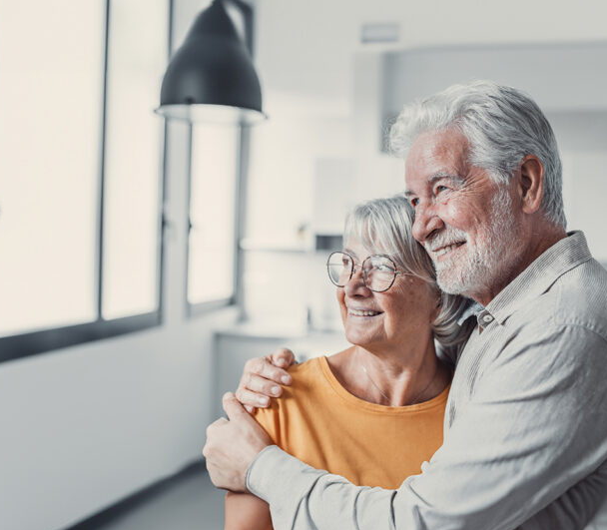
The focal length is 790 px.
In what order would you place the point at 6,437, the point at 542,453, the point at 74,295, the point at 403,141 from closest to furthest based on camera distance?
the point at 542,453 < the point at 403,141 < the point at 6,437 < the point at 74,295

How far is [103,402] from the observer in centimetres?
395

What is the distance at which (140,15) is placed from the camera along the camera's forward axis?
15.0 ft

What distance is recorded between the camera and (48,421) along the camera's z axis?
348cm

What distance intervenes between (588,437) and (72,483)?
10.4 ft

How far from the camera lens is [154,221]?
4579 mm

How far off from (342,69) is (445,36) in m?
0.75

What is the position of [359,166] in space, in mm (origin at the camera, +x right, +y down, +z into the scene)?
(341, -598, 4806)

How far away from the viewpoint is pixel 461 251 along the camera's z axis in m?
1.19

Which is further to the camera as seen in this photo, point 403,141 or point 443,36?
point 443,36

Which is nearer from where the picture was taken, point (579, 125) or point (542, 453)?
point (542, 453)

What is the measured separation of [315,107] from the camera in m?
5.60

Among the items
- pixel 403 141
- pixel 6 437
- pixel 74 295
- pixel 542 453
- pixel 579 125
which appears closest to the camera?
pixel 542 453

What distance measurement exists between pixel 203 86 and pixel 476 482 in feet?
7.72

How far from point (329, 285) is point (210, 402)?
3.69 ft

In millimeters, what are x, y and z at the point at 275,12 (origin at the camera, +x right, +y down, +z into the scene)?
(-203, -1797, 5651)

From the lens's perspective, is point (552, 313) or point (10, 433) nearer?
point (552, 313)

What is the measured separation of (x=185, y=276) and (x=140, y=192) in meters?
0.63

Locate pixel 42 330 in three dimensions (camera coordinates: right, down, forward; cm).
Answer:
(-114, 29, 345)

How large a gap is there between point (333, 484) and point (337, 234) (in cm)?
417

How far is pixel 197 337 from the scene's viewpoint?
16.5 feet

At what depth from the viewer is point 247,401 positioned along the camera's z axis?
1470 mm

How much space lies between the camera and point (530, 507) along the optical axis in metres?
0.99
